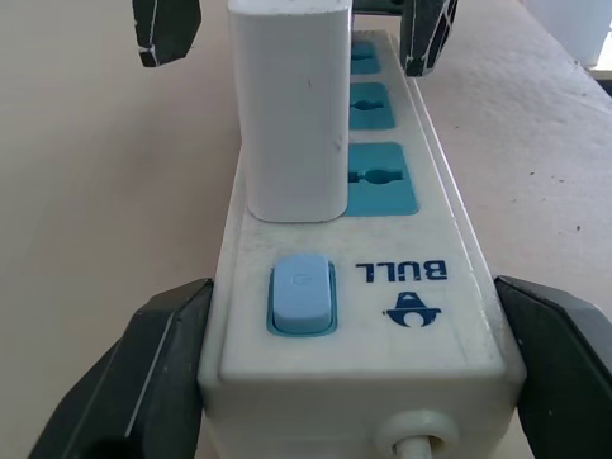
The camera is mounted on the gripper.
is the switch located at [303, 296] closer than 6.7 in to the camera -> yes
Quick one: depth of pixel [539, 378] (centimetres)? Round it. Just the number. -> 8
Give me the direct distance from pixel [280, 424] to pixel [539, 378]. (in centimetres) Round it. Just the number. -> 5
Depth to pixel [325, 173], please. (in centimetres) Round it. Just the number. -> 11
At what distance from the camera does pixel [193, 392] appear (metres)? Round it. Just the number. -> 0.08
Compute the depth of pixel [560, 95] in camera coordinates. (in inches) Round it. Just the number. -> 9
